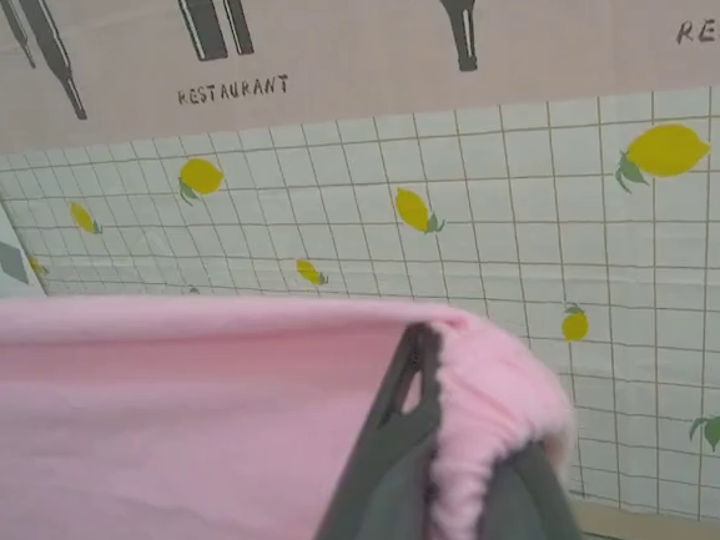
the wall panel at x=503, y=144 depth (from camera) (m)	0.632
estimated 3D distance, the wall panel at x=503, y=144 to pixel x=647, y=70 (m)	0.154
estimated 3D distance, pixel x=694, y=196 to pixel x=100, y=100 (m)	0.756
